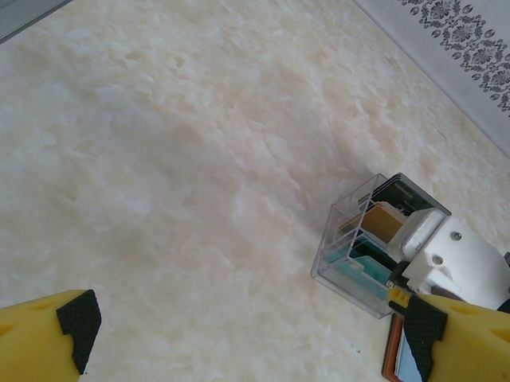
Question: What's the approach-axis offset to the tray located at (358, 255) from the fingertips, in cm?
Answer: 18.6 cm or so.

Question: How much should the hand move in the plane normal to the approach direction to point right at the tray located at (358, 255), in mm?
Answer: It's 107 mm to the right and 121 mm down in the gripper's frame.

